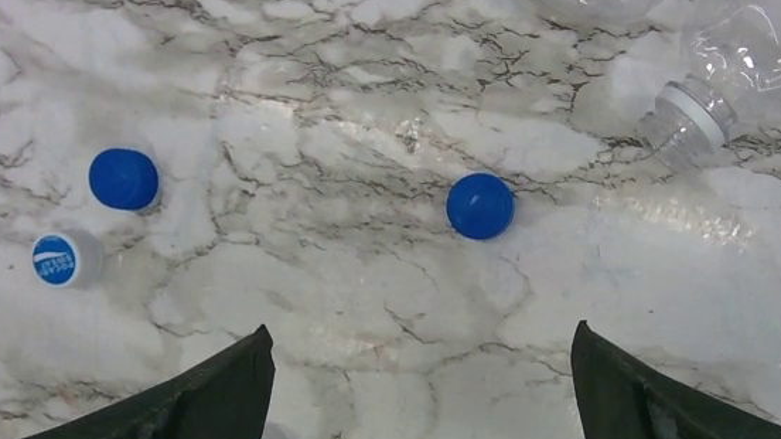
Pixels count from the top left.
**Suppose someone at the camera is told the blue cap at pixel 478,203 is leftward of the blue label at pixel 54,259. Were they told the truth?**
No

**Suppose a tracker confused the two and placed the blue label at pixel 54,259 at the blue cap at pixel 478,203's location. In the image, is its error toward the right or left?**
Right

